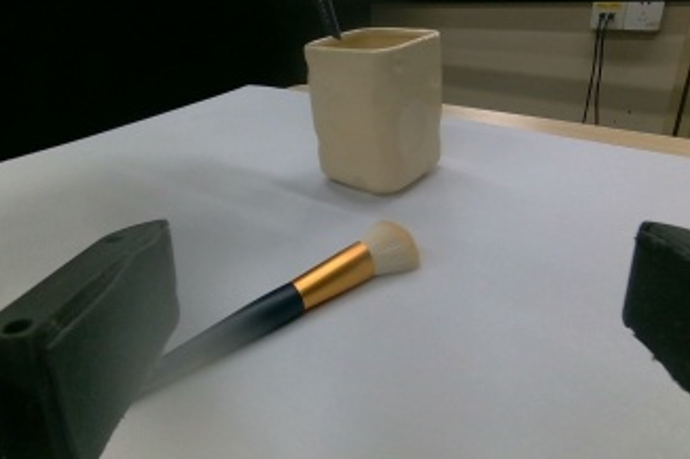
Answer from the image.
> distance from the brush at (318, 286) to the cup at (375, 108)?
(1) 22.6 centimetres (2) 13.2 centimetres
2
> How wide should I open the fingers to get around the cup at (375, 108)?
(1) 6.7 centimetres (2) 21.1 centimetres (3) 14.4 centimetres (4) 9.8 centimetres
4
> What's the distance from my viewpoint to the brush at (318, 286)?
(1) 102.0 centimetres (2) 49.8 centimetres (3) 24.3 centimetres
3
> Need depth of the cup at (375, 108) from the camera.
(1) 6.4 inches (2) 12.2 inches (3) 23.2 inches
2
